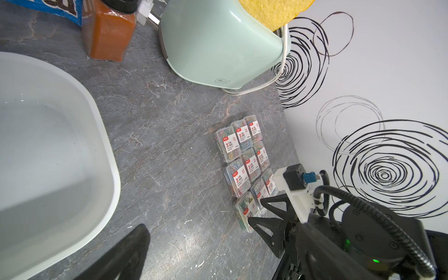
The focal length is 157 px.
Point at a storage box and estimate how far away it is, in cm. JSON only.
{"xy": [106, 155], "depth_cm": 16.0}
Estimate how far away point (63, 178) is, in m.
0.178
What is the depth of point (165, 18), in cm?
27.3
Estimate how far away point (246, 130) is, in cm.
39.8
